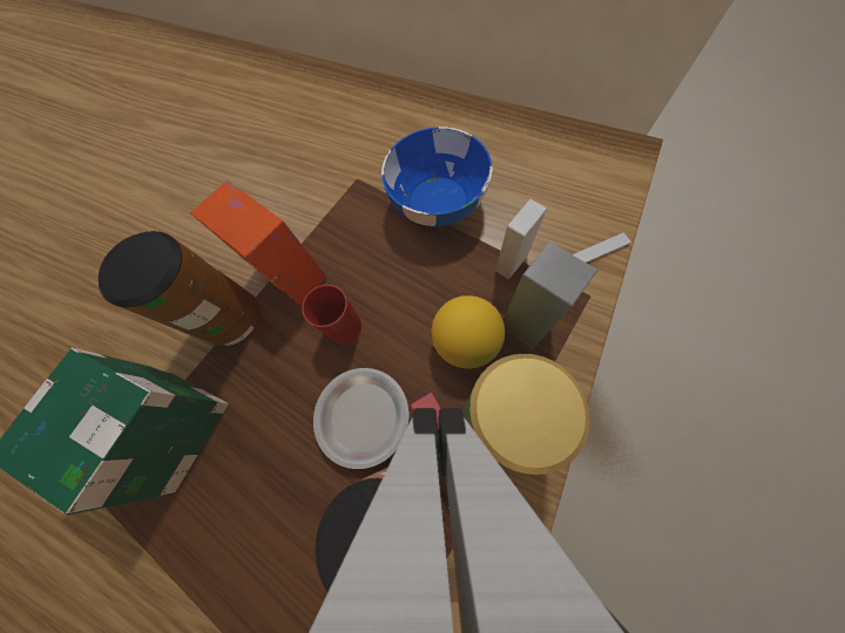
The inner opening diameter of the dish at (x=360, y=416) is 0.082 m.
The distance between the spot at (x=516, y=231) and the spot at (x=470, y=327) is 0.091 m.
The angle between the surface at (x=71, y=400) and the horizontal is 0°.
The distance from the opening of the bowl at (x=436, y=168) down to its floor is 0.050 m.
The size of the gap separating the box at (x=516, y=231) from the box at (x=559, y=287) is 0.028 m.
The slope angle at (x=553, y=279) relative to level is 0°.
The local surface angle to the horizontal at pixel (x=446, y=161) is 56°.
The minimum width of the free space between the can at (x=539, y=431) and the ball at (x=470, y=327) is 0.012 m.
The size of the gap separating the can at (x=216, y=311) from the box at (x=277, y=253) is 0.023 m.
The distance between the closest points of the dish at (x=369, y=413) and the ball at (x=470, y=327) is 0.048 m.
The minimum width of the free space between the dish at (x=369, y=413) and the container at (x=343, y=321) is 0.032 m.
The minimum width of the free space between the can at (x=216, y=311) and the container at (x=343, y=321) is 0.075 m.
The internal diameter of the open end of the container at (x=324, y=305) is 0.038 m.
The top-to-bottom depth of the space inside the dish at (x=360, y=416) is 0.011 m.
